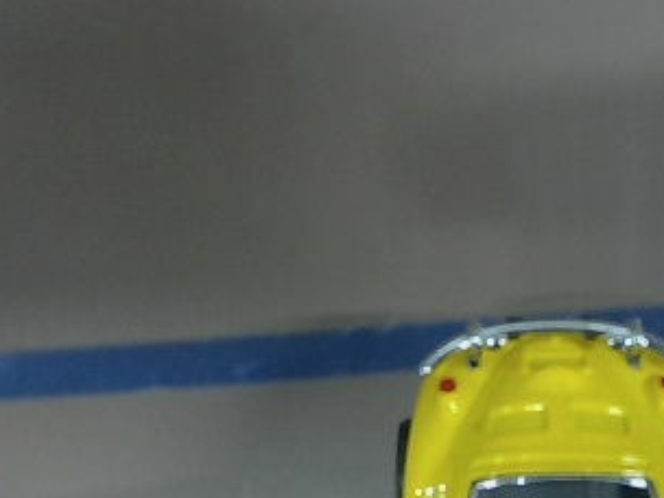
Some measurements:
Along the viewing direction, how far away is point 416,88? Report lengths in centimetres.
=> Around 18.3 centimetres.
Say the depth of point 455,199. Report lengths in centimetres.
=> It's roughly 18.9 centimetres from the lens.
Check whether the distance from the camera to point 636,348 exceeds 21 centimetres. True or false?
=> false
how far away is point 90,169 from the camera in this shot
Report lengths in centimetres.
=> Around 19.3 centimetres.
Point 18,116 is less than 40 centimetres from camera, true? True or false?
=> true
